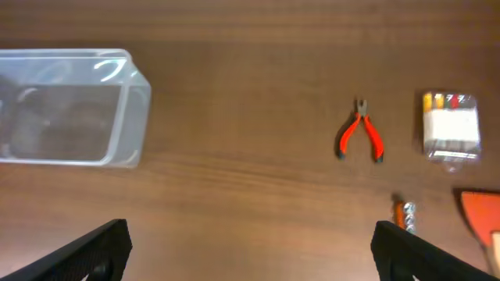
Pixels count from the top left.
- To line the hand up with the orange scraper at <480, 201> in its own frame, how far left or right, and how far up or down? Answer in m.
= right by 0.336 / down by 0.163
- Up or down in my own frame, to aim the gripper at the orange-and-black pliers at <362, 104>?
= down
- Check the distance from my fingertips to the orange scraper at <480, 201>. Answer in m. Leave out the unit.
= 0.437
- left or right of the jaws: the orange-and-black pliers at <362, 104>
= right
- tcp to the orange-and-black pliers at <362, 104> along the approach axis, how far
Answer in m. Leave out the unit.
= 0.350
